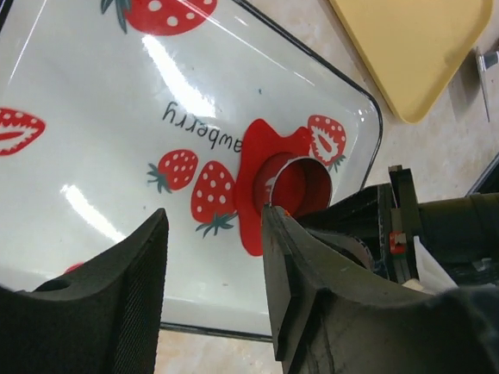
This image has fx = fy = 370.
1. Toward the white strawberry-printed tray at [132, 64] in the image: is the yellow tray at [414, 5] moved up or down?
down
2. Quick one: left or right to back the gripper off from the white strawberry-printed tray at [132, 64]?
right
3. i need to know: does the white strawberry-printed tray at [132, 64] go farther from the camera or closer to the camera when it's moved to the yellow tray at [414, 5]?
farther
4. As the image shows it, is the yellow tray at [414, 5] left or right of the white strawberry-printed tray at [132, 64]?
right
